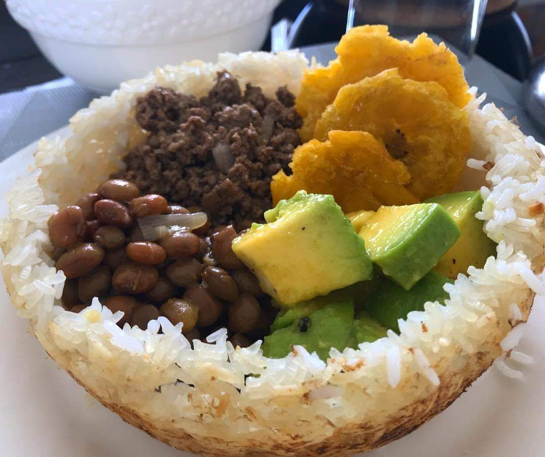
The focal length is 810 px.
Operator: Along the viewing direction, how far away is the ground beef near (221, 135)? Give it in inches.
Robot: 10 inches.
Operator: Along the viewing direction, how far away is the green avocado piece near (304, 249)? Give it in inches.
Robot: 8 inches.
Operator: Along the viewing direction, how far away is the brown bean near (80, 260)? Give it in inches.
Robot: 9 inches.
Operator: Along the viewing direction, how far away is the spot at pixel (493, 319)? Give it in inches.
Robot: 7 inches.
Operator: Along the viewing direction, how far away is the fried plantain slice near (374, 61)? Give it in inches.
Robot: 10 inches.
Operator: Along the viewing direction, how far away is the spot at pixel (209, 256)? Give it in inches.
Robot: 9 inches.
